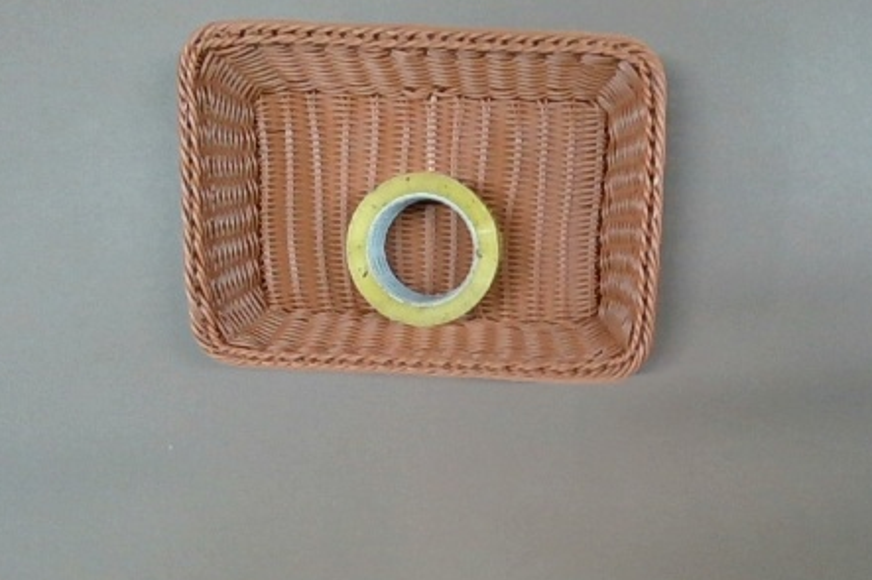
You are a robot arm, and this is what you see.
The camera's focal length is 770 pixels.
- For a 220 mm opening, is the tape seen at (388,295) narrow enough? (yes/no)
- Yes.
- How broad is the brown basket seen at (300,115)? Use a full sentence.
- Measured across, the brown basket seen at (300,115) comes to 242 mm.
